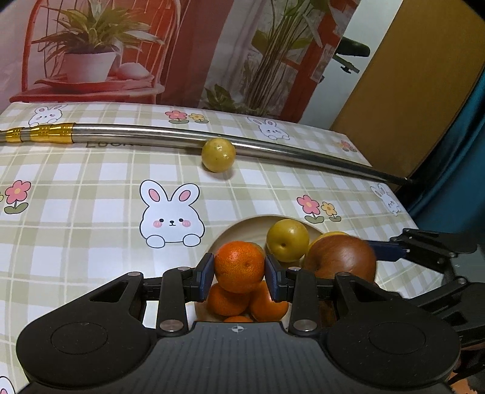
Operator: relative to the camera, is the yellow fruit at (218, 151) farther or closer than the orange at (238, 260)?
Robot: farther
Operator: Would the yellow fruit at (218, 151) turn out narrow enough for fingers spreading to 9.8 centimeters? (Y/N)
Robot: Y
Operator: As the frame is displayed, does the yellow fruit at (218, 151) sit down or up from the orange at (238, 260)?
Robot: up
